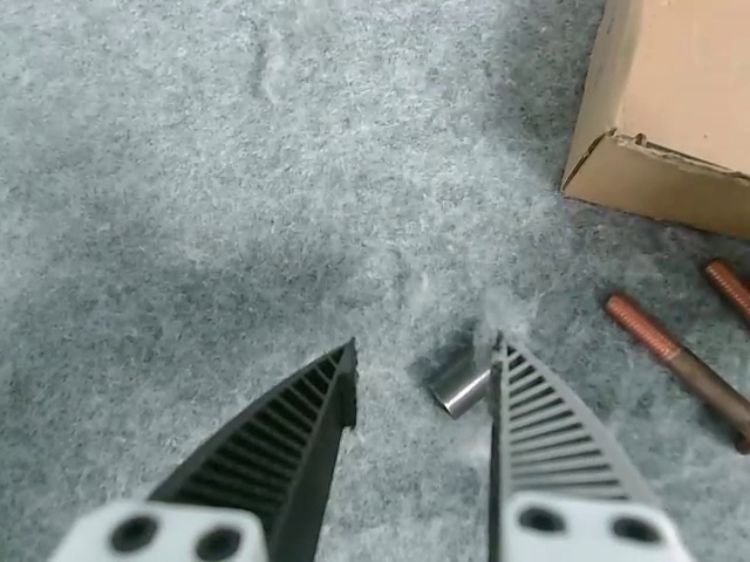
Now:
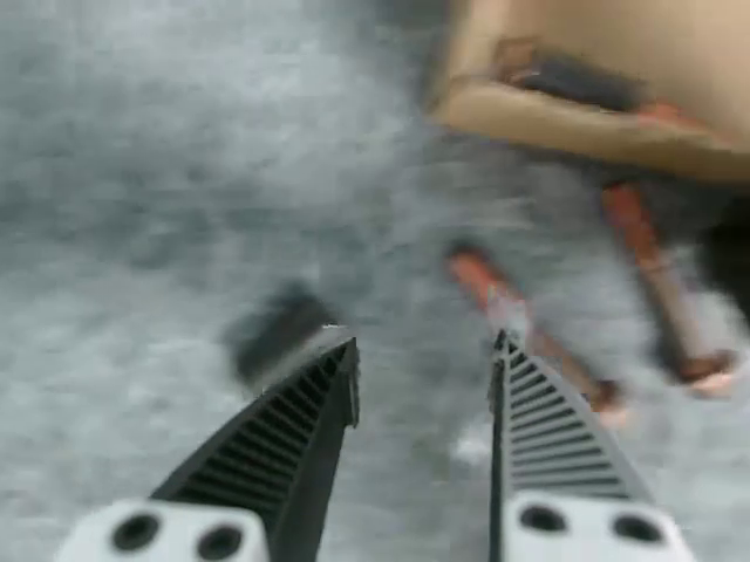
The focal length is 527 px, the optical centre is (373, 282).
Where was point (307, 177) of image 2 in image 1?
[482, 238]
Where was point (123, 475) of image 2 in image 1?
hidden
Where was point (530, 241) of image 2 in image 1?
[670, 292]
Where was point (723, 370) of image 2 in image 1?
out of view
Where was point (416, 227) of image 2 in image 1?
[571, 278]
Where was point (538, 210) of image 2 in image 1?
[674, 267]
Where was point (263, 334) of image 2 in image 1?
[443, 361]
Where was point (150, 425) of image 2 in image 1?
hidden
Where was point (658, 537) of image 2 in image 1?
on the gripper
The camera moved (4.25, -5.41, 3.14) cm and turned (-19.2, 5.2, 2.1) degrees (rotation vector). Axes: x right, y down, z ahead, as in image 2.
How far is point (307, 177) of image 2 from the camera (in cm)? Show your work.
Same point in image 1: (482, 238)
Lens distortion: small
Without the rotation = (482, 238) rotated by (19.2, -5.2, -2.1) degrees = (435, 46)
Parallax in y = 46 - 177 = -131 px
Pixels from centre = 46 - 282 = -236 px
Depth = (focal length * move down - pixels from centre * move ahead) / parallax = (527 * (-5.41) - (-236) * 3.14) / (-131) = (-2851.07 - (-741.04)) / (-131) = -2110.03 / (-131) = 16.1 cm
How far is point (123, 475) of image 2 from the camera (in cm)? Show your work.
Same point in image 1: hidden, so can't triangulate
Depth ≈ 16.9 cm
